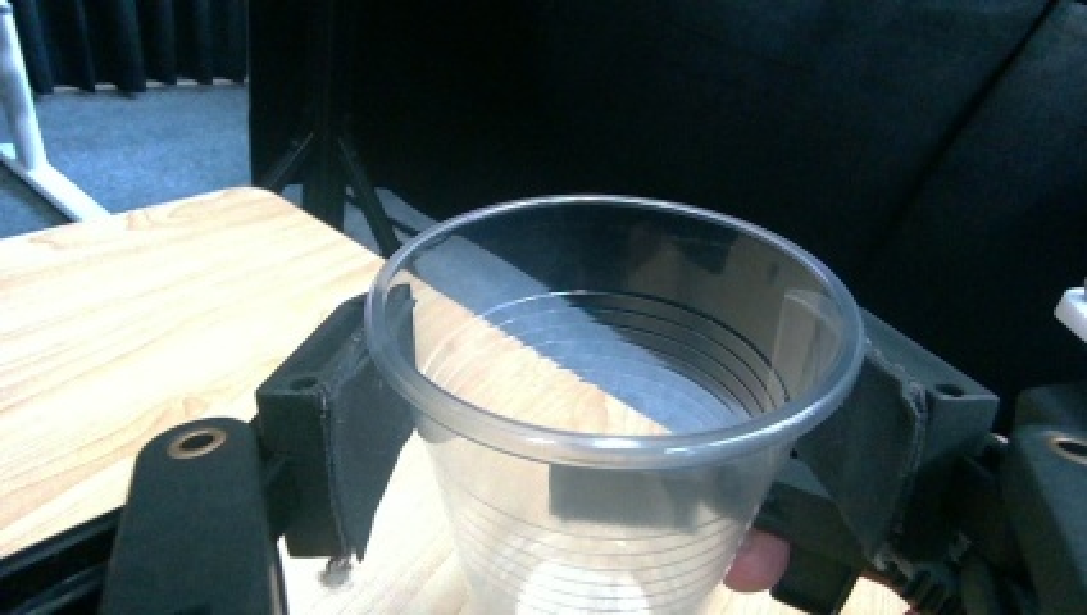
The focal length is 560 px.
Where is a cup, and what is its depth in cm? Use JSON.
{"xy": [616, 342], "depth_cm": 15.3}
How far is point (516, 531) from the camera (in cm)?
7.8
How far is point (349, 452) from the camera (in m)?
0.076
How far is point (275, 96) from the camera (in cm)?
127.7
